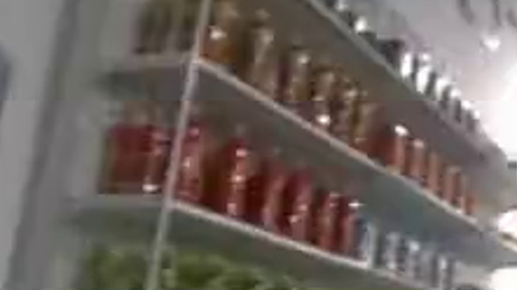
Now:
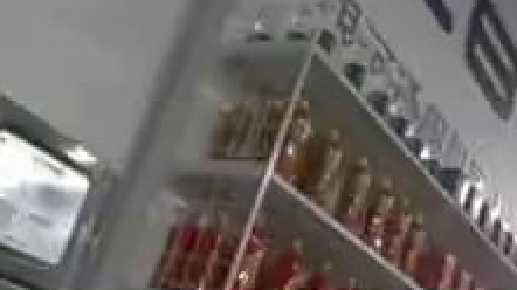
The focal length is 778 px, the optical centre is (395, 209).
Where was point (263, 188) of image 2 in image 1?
[191, 76]
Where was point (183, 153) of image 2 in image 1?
[106, 51]
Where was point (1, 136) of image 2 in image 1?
out of view
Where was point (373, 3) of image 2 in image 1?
out of view
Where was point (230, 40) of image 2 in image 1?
out of view
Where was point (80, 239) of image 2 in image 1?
out of view
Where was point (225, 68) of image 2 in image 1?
out of view
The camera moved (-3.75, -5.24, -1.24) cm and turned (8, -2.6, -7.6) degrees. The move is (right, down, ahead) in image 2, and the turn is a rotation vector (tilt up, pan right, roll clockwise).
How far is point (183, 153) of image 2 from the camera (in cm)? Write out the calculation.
Same point in image 1: (106, 51)
Lens distortion: small
With the camera's turn undone = (106, 51) rotated by (-8, 2.6, 7.6) degrees = (166, 130)
Parallax in y = 130 − 153 = -23 px
Pixels from centre = 130 − 209 = -79 px
Depth = (focal length × move down − pixels from centre × move ahead) / parallax = (778 × (-5.24) − (-79) × (-1.24)) / (-23) = (-4076.72 − 97.96) / (-23) = -4174.68 / (-23) = 181.5 cm
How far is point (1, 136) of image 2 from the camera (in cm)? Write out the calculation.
Same point in image 1: out of view, so can't triangulate
Depth ≈ 59.6 cm
